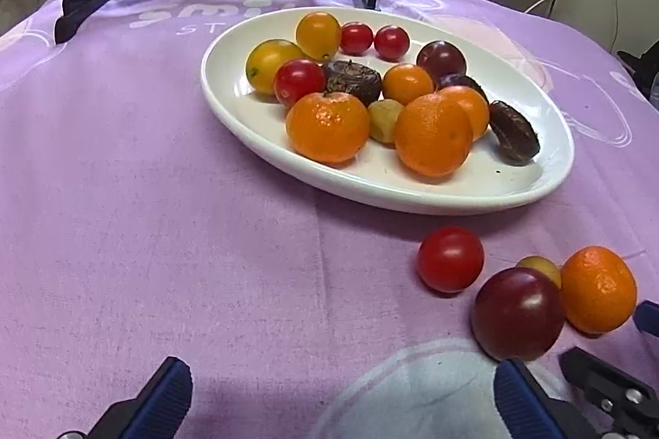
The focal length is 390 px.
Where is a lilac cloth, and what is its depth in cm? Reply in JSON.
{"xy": [67, 226], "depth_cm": 16.5}
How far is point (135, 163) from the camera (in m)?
0.20
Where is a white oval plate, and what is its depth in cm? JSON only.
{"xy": [479, 180], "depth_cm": 22.0}
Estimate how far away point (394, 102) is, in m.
0.21
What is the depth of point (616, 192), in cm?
25.6
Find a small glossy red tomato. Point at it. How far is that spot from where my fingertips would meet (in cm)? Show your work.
Where the fingertips would meet: pixel (341, 357), depth ≈ 13.1 cm
Small glossy red tomato: pixel (451, 254), depth ≈ 16.1 cm
Forward = object depth - fingertip depth = 16.1 - 13.1 = 3.0 cm
Right of the fingertips ≈ 4.7 cm
Down from the fingertips ≈ -3.5 cm
Distance = √(forward² + right² + down²) = √(3.0² + 4.7² + (-3.5)²) = 6.6 cm
